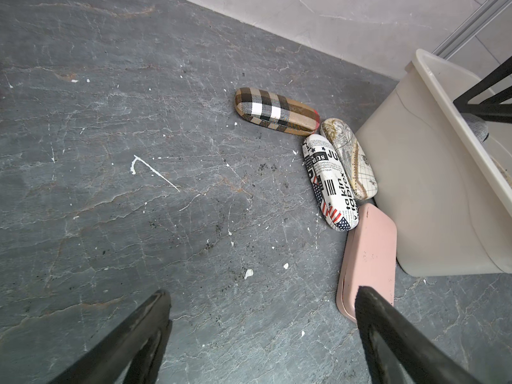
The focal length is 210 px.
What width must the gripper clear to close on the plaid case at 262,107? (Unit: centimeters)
5.7cm

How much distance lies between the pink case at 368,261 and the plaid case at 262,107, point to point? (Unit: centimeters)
26.4cm

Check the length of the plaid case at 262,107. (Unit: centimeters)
15.3cm

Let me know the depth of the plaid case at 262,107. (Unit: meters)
0.339m

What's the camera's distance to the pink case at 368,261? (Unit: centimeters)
29.7cm

